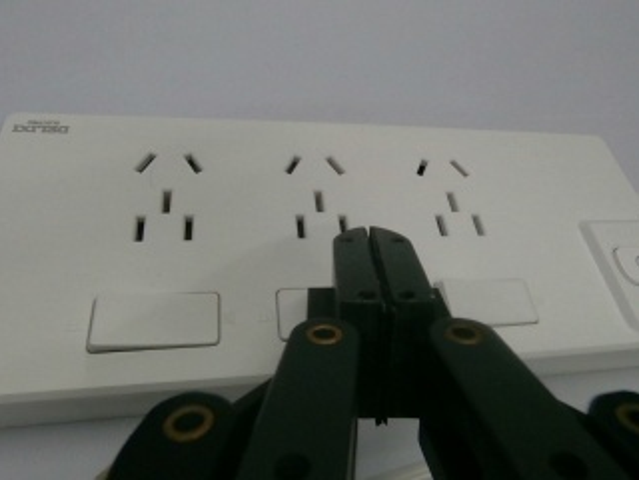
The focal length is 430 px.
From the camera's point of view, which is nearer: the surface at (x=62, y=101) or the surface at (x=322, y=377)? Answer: The surface at (x=322, y=377).
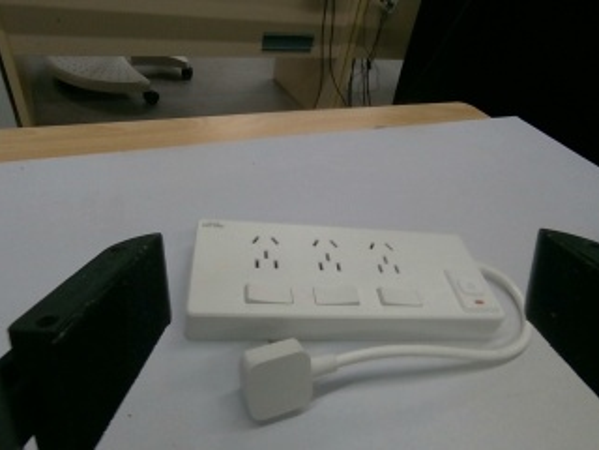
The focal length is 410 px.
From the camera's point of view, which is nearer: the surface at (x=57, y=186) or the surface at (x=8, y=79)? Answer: The surface at (x=57, y=186).
